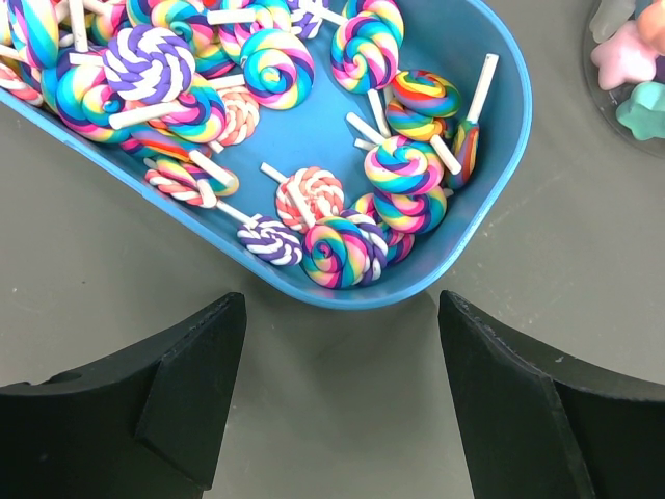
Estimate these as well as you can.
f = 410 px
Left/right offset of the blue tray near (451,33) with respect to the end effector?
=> That's 0.04 m to the right.
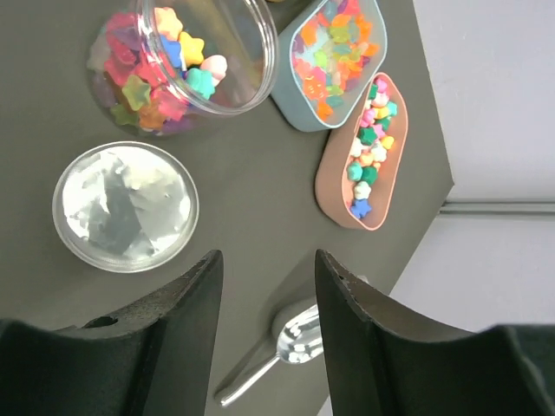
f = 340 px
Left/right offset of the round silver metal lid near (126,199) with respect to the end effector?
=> That's 0.10 m to the left.
